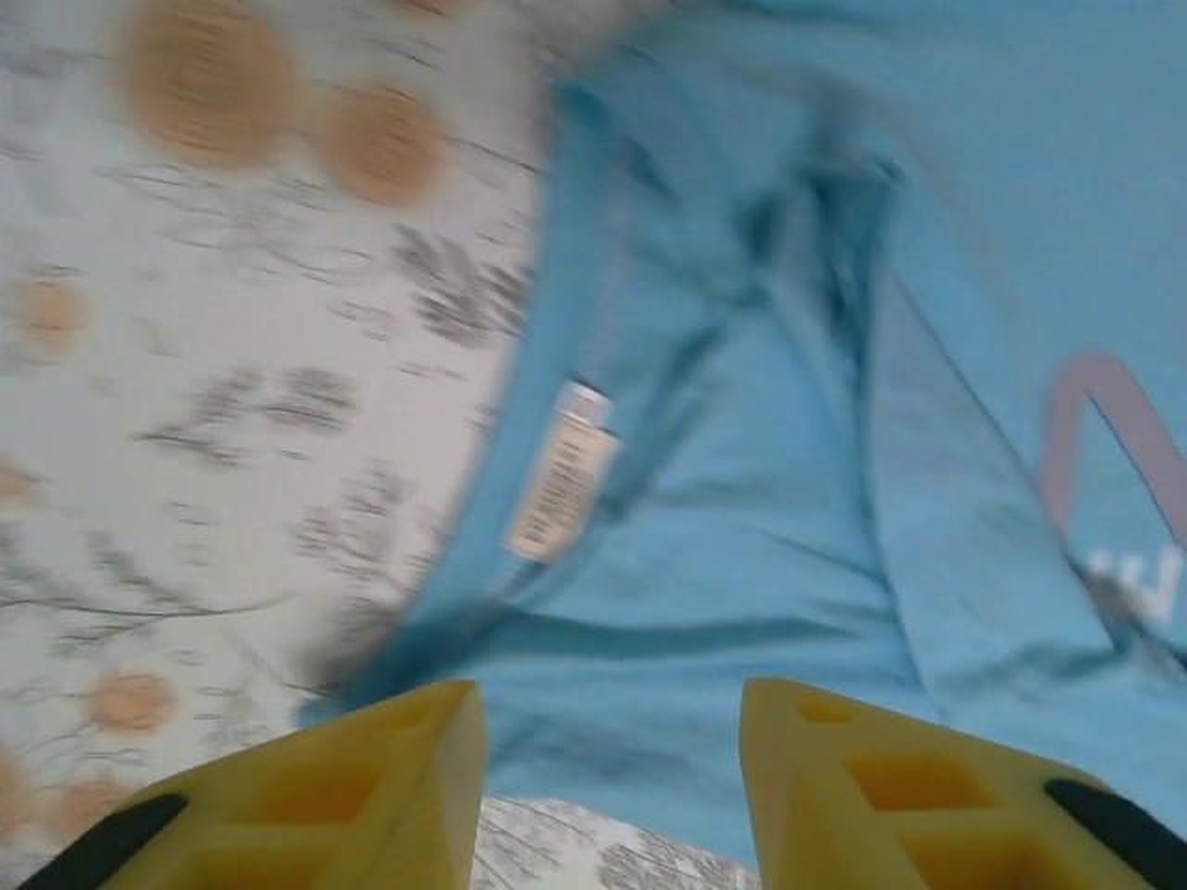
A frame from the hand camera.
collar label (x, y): x=557, y=471
